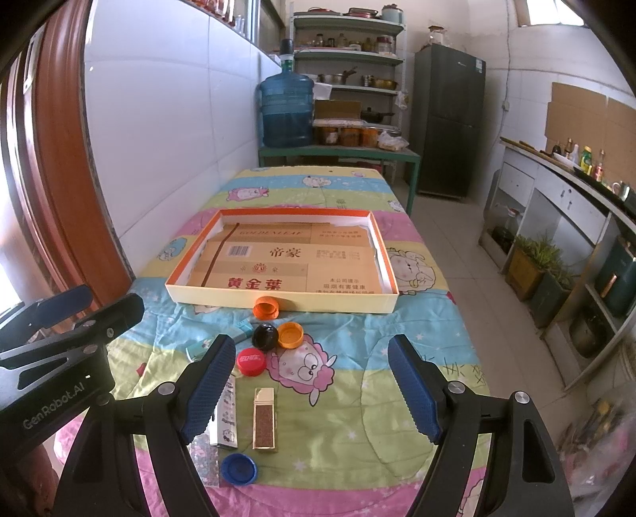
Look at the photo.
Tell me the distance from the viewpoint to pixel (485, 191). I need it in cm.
178.8 cm

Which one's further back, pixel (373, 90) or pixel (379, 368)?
pixel (373, 90)

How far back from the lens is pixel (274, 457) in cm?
16.3 cm

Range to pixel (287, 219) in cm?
46.3 cm

